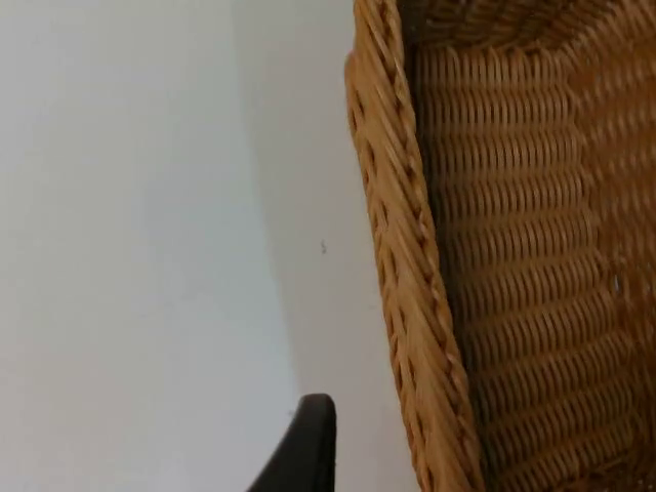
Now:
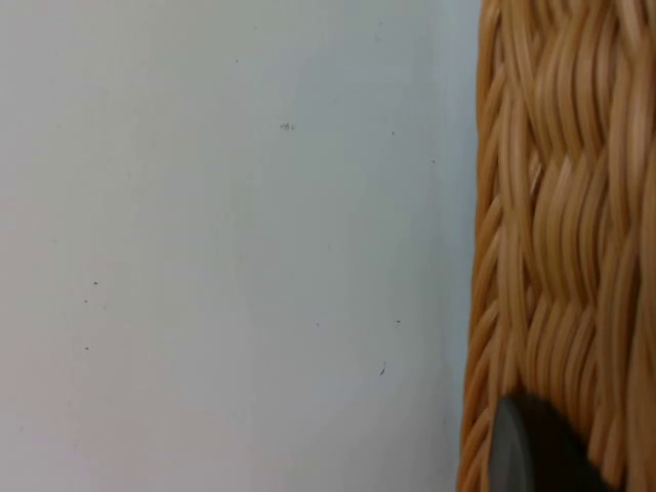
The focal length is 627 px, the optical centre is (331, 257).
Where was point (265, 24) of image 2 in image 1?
[274, 318]
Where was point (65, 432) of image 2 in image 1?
out of view
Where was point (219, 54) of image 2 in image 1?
[233, 360]
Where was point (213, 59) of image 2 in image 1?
[228, 366]
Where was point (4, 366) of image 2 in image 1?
out of view
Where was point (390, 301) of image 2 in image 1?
out of view
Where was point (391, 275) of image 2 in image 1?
out of view
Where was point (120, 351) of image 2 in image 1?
out of view
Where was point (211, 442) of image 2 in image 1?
out of view
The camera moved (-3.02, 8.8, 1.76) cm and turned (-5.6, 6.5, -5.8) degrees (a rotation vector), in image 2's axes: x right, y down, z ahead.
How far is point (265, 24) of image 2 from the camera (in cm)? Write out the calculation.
Same point in image 1: (274, 318)
Lens distortion: small
Corrected for the turn = (274, 318) rotated by (5.6, -6.5, 5.8) degrees = (199, 247)
Parallax in y = 247 - 24 = 223 px
Pixels from centre = 247 - 257 = -10 px
Depth = (focal length * move down - pixels from centre * move ahead) / parallax = (627 * 8.8 - (-10) * 1.76) / 223 = (5517.6 - (-17.6)) / 223 = 5535.2 / 223 = 24.8 cm
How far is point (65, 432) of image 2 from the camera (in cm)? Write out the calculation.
Same point in image 1: out of view, so can't triangulate
Depth by eye ~ 20.7 cm
